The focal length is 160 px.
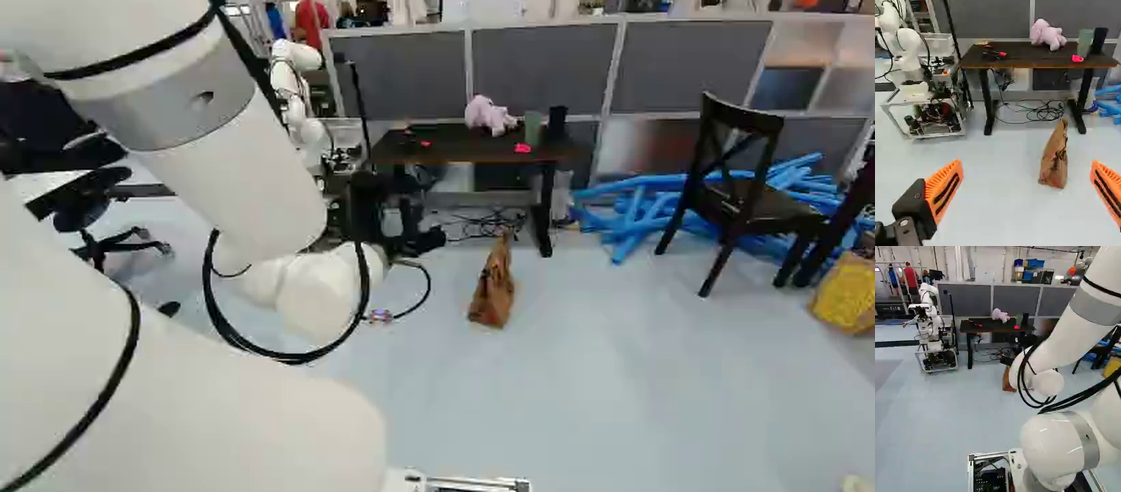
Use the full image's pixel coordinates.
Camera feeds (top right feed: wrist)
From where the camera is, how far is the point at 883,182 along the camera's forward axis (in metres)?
1.26

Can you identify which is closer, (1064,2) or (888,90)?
(1064,2)

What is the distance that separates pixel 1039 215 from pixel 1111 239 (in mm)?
402

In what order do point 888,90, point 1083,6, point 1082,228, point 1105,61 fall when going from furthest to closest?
point 888,90
point 1083,6
point 1105,61
point 1082,228

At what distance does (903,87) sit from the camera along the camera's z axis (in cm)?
121.9

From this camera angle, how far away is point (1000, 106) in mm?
1900

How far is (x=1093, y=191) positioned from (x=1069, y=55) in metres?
1.01

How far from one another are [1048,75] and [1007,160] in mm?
1072

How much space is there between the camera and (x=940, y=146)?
1.48 meters

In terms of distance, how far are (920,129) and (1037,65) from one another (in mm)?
1123

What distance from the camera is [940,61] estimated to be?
58.84 inches

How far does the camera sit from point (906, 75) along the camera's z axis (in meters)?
1.24

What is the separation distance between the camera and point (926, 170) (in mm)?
1297

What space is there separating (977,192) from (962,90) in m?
0.91

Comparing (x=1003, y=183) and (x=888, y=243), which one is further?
(x=1003, y=183)

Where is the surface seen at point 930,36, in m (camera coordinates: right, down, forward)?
(-0.544, -0.709, 1.458)

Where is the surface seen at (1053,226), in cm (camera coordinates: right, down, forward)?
(30.8, 59.1, 83.5)

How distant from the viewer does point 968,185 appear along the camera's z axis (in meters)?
1.14

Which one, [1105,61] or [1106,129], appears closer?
[1105,61]

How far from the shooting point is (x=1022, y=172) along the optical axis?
45.57 inches

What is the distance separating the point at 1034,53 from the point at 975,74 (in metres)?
0.81

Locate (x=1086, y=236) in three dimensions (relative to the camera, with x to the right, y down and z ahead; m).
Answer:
(0.475, 0.622, 0.763)

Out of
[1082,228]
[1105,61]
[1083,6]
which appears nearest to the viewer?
[1082,228]
